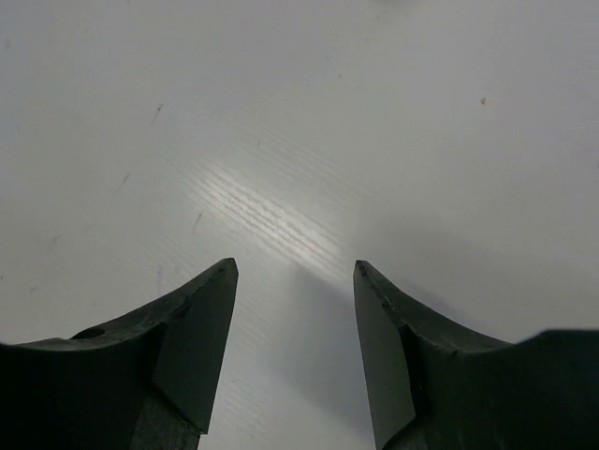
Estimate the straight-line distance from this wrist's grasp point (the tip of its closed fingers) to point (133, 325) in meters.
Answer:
0.07

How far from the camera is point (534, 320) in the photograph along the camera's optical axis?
22.2cm

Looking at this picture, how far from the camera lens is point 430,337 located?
7.3cm

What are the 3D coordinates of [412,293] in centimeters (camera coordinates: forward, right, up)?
(23.2, 6.6, -4.5)

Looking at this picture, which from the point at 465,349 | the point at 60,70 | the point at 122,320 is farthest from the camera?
the point at 60,70

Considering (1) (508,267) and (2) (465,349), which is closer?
(2) (465,349)

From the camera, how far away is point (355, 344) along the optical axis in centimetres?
23.3

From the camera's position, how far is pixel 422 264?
233 mm

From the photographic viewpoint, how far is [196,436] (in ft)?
0.32

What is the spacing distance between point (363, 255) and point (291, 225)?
51mm

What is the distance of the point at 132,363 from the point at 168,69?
25.4 cm

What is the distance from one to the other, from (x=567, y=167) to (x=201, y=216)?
0.786 ft

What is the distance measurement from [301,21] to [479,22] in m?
0.12

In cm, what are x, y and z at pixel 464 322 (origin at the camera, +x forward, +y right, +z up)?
(22.6, 9.7, -6.2)

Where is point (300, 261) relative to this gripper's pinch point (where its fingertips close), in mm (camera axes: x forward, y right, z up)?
(92, 1, -6)

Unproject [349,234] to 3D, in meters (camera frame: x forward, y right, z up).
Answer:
(0.240, 0.027, -0.008)

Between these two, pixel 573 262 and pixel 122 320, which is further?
pixel 573 262

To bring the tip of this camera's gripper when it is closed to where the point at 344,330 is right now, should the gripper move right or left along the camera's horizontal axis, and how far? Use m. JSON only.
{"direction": "right", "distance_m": 0.030}

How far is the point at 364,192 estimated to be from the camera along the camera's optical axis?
24.1cm

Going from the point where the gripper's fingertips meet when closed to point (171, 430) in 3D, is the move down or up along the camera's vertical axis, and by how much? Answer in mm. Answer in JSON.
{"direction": "down", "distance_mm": 29}

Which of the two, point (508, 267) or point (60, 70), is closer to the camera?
point (508, 267)

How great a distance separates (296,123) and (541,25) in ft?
0.57

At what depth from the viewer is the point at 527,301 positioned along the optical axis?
0.22m

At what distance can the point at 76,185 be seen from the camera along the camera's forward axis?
26.6cm

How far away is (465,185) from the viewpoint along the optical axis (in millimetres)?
234

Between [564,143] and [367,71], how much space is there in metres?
0.14

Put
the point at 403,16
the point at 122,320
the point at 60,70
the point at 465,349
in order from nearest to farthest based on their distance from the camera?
the point at 465,349
the point at 122,320
the point at 403,16
the point at 60,70
